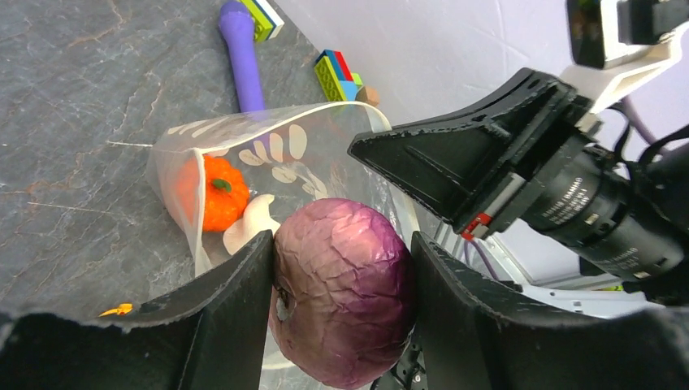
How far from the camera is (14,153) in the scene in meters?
0.309

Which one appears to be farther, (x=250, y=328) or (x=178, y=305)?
(x=250, y=328)

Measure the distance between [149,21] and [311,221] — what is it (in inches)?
18.16

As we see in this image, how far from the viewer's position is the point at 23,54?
343 mm

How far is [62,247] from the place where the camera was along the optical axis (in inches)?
11.94

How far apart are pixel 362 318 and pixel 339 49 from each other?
0.631m

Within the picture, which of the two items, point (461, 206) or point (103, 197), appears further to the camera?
point (103, 197)

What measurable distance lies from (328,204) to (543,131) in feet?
0.423

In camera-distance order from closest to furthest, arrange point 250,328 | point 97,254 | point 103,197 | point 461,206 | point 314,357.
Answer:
point 250,328, point 314,357, point 461,206, point 97,254, point 103,197

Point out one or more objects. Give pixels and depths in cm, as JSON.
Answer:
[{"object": "purple onion", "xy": [341, 288], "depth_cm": 11.7}, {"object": "white garlic", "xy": [250, 221], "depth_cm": 35.7}]

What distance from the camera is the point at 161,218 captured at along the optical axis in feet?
1.187

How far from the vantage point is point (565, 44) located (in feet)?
1.663

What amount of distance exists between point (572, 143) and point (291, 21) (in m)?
0.570

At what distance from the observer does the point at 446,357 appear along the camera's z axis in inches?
3.63

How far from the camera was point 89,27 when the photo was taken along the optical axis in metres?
0.395

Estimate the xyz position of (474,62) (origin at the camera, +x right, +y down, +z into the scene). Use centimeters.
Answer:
(20.5, -22.0, 57.4)

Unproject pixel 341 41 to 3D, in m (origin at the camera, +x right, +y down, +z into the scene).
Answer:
(-0.016, -0.287, 0.649)

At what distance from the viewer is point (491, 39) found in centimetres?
54.4
